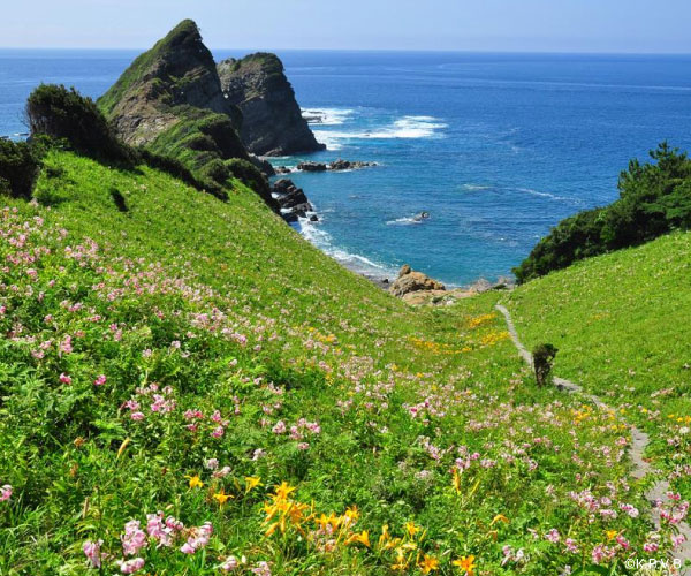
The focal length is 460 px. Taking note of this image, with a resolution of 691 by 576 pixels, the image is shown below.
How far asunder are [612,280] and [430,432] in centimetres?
2585

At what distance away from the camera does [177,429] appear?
6.29 metres

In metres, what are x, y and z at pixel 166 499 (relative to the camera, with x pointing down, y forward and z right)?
(2.40, 5.24, -2.04)

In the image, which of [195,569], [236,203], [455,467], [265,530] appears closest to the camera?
[195,569]

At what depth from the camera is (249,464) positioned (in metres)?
6.17

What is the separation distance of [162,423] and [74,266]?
20.7 feet

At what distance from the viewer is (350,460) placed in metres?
7.00

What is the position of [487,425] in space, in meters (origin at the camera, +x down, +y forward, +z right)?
(3.17, 10.60, 3.27)

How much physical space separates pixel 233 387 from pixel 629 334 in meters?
18.7

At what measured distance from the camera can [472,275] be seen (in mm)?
57781

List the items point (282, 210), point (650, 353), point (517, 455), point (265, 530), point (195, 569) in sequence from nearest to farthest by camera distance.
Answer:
1. point (195, 569)
2. point (265, 530)
3. point (517, 455)
4. point (650, 353)
5. point (282, 210)

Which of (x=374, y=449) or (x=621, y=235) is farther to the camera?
(x=621, y=235)

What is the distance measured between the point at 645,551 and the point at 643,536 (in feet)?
3.26

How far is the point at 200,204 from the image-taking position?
2792 centimetres

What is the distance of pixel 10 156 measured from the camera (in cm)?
1766

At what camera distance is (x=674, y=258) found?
90.6 ft

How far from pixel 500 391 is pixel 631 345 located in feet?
21.1

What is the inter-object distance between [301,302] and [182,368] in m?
12.4

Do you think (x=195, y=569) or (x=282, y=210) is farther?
(x=282, y=210)

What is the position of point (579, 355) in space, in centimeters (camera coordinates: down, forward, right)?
(292, 1997, 1015)

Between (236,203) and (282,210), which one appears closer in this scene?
(236,203)

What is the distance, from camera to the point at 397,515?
598cm

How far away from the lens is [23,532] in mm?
4250
